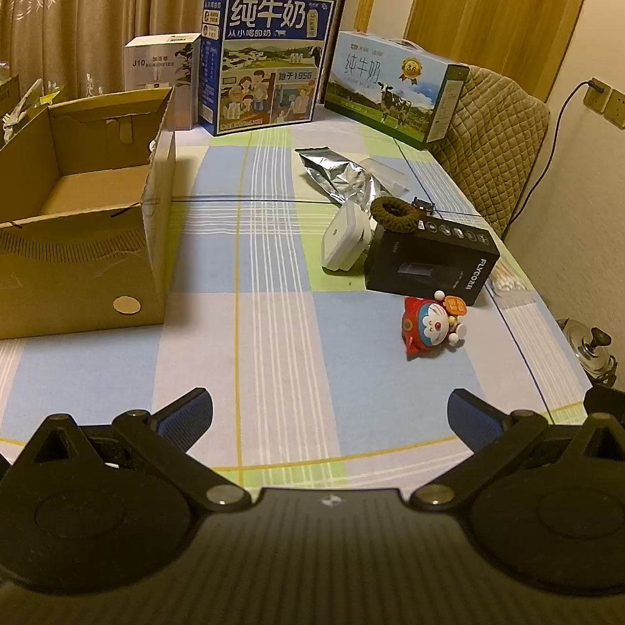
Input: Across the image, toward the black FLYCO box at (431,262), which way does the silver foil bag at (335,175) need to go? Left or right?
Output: right
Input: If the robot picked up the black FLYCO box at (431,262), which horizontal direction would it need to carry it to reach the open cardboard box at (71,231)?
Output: left
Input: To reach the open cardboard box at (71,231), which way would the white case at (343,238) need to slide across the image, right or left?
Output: left
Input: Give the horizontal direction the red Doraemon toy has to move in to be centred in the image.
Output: left
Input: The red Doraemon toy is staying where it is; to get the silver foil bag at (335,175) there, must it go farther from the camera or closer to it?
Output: closer
